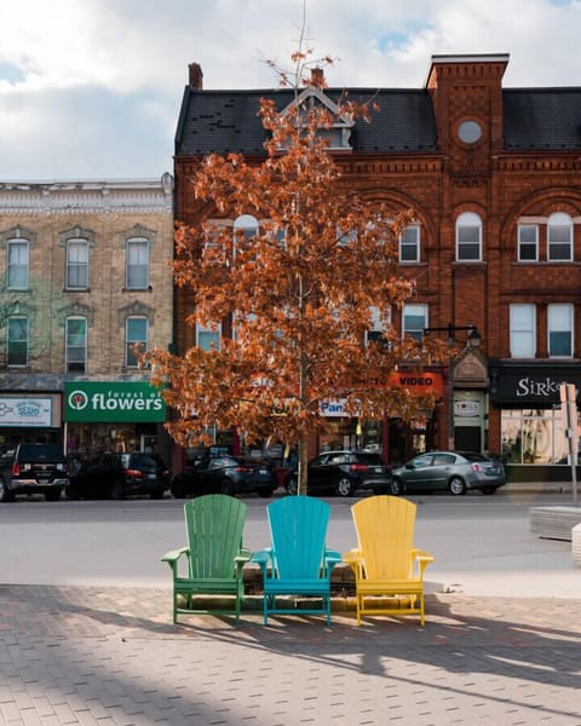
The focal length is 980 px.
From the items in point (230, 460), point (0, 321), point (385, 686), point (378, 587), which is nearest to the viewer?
point (385, 686)

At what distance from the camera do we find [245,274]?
11062 mm

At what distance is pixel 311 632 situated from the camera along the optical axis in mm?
8961

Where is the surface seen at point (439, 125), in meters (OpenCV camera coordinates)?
(5.45, -8.66, 35.78)

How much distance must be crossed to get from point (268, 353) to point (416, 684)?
15.8 ft

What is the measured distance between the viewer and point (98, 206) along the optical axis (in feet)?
120

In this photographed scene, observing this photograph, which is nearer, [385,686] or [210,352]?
[385,686]

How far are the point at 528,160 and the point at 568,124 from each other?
2.40 m

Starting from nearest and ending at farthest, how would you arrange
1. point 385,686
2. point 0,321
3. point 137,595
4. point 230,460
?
point 385,686
point 137,595
point 230,460
point 0,321

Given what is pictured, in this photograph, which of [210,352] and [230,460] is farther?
[230,460]

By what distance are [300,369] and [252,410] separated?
80 cm

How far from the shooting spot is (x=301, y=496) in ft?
32.4

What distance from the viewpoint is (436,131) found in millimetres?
36031

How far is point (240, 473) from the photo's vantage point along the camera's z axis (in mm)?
28562

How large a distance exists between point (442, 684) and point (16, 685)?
3038mm

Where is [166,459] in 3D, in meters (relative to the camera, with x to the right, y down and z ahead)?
(-4.51, 3.50, 35.72)

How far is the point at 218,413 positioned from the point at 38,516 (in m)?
12.5

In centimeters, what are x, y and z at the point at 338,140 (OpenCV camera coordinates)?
(175, -815, 3603)

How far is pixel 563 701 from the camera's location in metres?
6.62

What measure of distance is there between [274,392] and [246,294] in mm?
1167

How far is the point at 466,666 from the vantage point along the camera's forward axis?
764cm

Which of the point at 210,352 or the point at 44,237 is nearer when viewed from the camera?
the point at 210,352

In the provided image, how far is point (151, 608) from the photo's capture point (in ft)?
32.8
